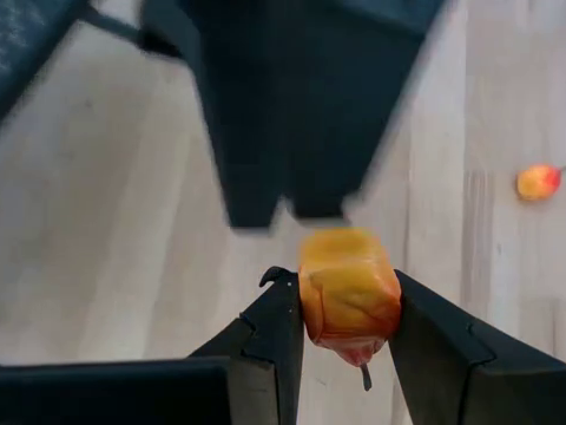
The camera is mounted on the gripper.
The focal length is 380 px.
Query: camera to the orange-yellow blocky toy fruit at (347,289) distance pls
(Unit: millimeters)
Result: roughly 80 millimeters
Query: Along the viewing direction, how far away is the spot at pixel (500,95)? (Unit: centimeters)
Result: roughly 33.6 centimeters
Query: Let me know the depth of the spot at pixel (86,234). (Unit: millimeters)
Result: roughly 318 millimeters
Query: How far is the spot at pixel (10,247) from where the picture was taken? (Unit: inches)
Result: roughly 12.5 inches
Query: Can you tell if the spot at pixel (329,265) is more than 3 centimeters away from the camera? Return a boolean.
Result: true
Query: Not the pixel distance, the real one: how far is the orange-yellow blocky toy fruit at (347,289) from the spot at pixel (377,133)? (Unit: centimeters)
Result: roughly 3.3 centimeters
